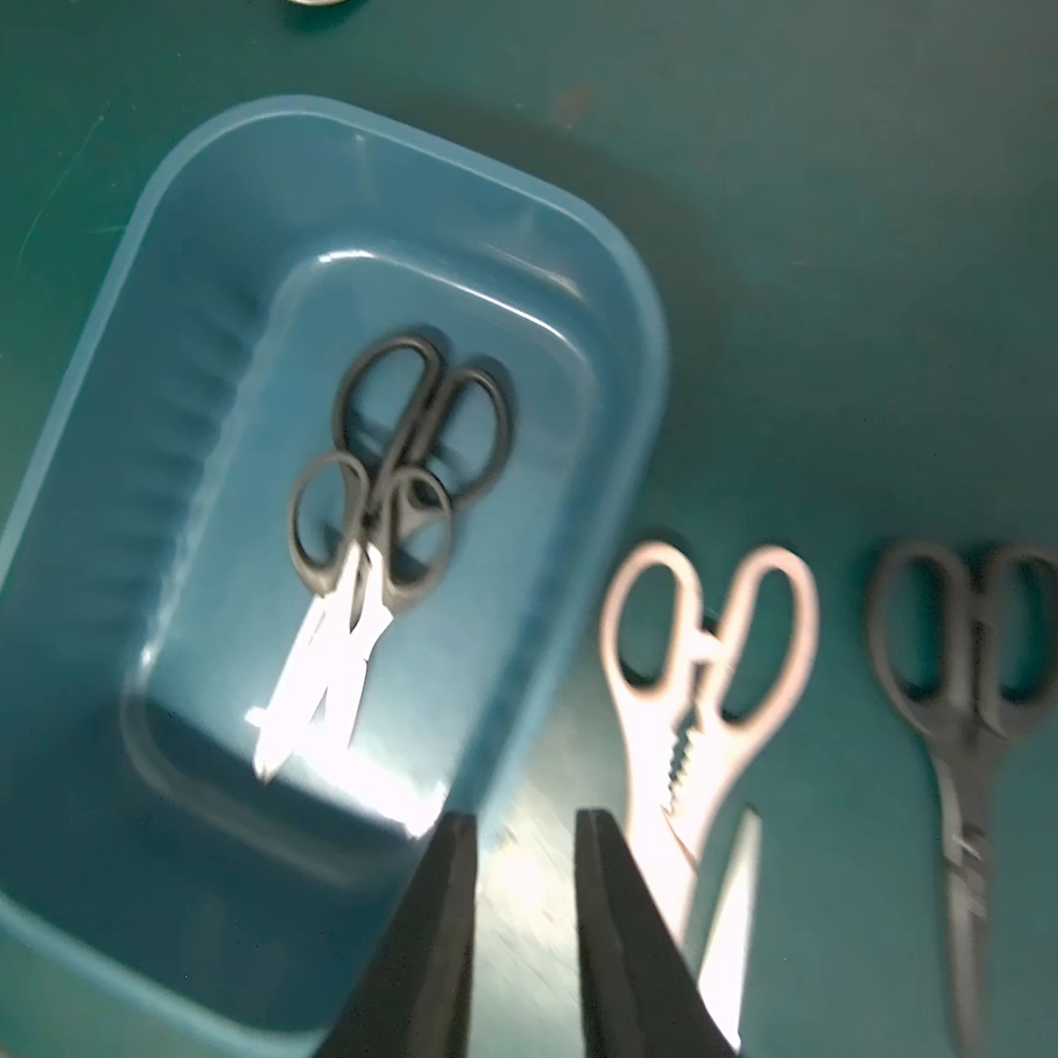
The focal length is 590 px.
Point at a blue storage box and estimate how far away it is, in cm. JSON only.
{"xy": [318, 229], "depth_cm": 22.1}
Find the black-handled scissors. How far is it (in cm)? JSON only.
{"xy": [400, 497], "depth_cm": 22.4}
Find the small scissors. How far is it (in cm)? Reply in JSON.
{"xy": [671, 802], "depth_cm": 22.4}
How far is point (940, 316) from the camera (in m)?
0.227
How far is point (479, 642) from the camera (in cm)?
22.6
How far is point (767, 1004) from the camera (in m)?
0.220
